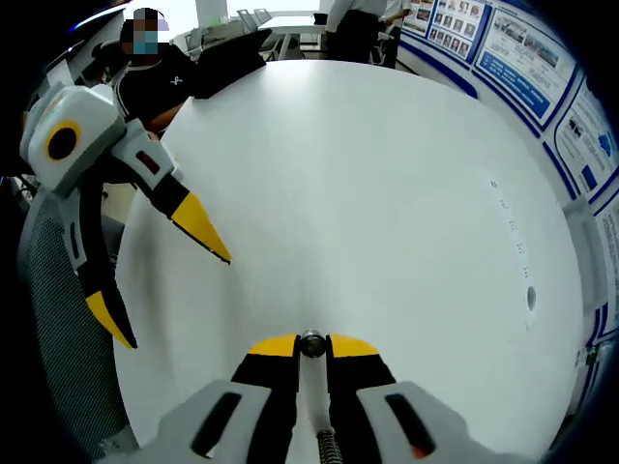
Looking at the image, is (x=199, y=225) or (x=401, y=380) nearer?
(x=199, y=225)

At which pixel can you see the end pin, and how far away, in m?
[311,342], 0.112 m

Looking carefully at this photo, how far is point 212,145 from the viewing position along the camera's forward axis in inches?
9.59

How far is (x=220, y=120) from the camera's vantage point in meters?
0.271

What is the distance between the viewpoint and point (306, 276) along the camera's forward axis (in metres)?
0.178

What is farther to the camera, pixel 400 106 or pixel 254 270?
pixel 400 106

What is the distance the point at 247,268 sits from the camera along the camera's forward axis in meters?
0.178

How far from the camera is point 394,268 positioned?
184 mm

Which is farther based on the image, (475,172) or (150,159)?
(475,172)

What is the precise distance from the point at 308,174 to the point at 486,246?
251mm

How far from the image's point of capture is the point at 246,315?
0.161 meters

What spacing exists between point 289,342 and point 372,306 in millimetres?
104

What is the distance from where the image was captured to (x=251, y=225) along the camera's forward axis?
0.195m

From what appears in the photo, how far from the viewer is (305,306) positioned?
0.548 feet

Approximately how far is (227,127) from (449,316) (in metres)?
0.383

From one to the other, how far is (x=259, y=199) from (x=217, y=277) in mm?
91

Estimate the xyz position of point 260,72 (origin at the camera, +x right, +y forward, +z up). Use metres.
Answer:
(-0.130, 0.368, 0.415)

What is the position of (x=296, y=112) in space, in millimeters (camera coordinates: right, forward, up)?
(-26, 278, 200)
